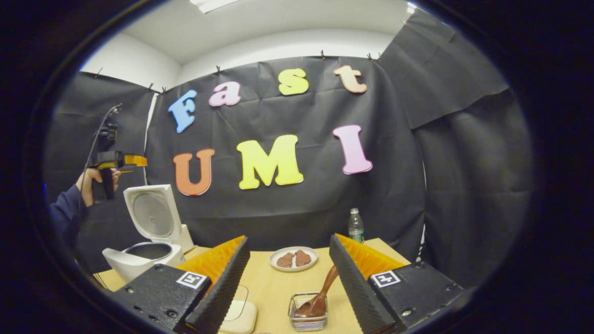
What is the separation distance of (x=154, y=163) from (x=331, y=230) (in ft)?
4.018

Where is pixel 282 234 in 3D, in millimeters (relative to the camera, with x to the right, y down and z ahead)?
(-72, 400, 797)

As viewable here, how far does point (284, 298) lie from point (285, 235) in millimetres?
486

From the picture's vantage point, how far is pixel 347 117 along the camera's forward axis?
879 millimetres

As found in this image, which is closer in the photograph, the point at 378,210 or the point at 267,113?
the point at 378,210

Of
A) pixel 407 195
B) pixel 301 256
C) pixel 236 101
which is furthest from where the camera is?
pixel 236 101

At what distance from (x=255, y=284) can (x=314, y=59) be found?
4.816ft

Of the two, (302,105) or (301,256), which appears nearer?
(301,256)

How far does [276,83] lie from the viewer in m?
0.924

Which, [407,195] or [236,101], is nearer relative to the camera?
[407,195]

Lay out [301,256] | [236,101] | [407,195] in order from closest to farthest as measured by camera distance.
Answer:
[301,256] < [407,195] < [236,101]

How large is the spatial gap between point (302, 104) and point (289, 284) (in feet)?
3.228

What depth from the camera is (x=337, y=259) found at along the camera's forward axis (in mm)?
113

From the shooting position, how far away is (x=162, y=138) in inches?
33.49

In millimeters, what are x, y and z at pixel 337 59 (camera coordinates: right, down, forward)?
(316, -913, 946)

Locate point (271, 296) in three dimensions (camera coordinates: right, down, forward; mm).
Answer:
(-66, 421, 324)

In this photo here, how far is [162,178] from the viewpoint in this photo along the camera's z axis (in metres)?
0.801

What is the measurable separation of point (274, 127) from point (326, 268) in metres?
0.820

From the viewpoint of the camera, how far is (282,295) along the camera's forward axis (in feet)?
1.081

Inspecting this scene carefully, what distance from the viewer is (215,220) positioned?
794mm

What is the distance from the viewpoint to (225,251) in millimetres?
101

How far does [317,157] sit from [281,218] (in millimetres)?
410

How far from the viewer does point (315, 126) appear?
0.889 meters
